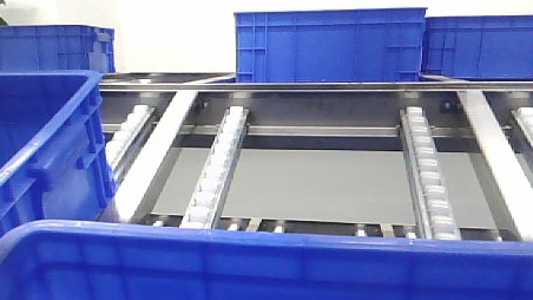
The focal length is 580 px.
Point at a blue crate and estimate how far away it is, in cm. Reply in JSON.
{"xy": [362, 45], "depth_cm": 136.9}
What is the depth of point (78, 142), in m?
0.65
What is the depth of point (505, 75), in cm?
163.0
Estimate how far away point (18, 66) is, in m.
1.77
